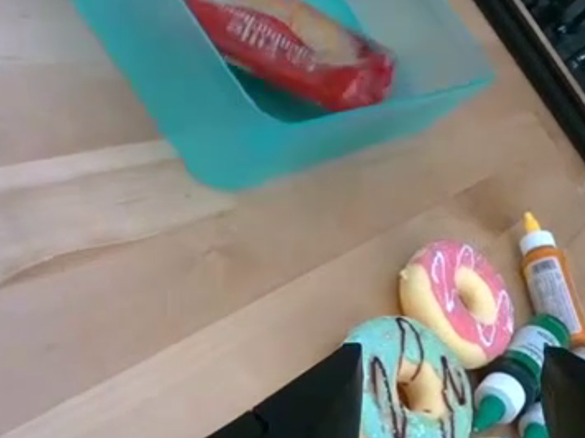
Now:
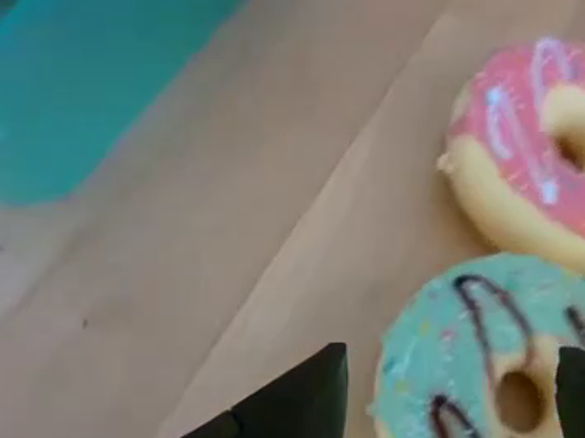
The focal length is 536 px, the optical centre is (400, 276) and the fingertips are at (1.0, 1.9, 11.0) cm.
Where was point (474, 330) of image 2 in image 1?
[400, 340]
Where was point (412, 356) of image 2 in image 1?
[368, 335]
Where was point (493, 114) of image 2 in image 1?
[435, 262]
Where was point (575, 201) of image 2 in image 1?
[459, 317]
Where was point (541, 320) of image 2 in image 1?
[430, 354]
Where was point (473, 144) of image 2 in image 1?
[422, 270]
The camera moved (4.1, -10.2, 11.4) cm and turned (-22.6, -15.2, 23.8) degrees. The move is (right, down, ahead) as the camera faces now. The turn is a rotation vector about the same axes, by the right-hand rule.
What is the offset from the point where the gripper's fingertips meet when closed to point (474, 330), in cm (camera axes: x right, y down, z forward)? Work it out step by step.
Same point in image 1: (400, 340)
Lens distortion: small
With the camera's turn undone = (400, 340) rotated by (22.6, 15.2, -23.8) degrees = (528, 90)
Parallax in y = 90 - 330 = -240 px
Pixels from centre = 90 - 276 = -186 px
Depth = (focal length * move down - pixels from centre * move ahead) / parallax = (536 * (-10.2) - (-186) * 11.4) / (-240) = (-5467.2 - (-2120.4)) / (-240) = -3346.8 / (-240) = 13.9 cm
Right of the camera = (x - centre x) * depth / focal length = (474 - 400) * 13.9 / 536 = 1.9 cm
Down from the camera = (y - centre y) * depth / focal length = (330 - 276) * 13.9 / 536 = 1.4 cm
From the fingertips = (right, down, depth) - fingertips = (1.9, 1.4, 13.9) - (1.0, 1.9, 11.0) = (0.9, -0.5, 2.9) cm
Between the fingers? no
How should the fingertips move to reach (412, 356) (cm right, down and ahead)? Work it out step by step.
Same point in image 1: (368, 335)
Lens distortion: small
With the camera's turn undone = (368, 335) rotated by (22.6, 15.2, -23.8) degrees = (493, 101)
Parallax in y = 101 - 356 = -255 px
Pixels from centre = 101 - 276 = -175 px
Depth = (focal length * move down - pixels from centre * move ahead) / parallax = (536 * (-10.2) - (-175) * 11.4) / (-255) = (-5467.2 - (-1995)) / (-255) = -3472.2 / (-255) = 13.6 cm
Right of the camera = (x - centre x) * depth / focal length = (412 - 400) * 13.6 / 536 = 0.3 cm
Down from the camera = (y - centre y) * depth / focal length = (356 - 276) * 13.6 / 536 = 2.0 cm
From the fingertips = (right, down, depth) - fingertips = (0.3, 2.0, 13.6) - (1.0, 1.9, 11.0) = (-0.7, 0.1, 2.6) cm
Between the fingers? no
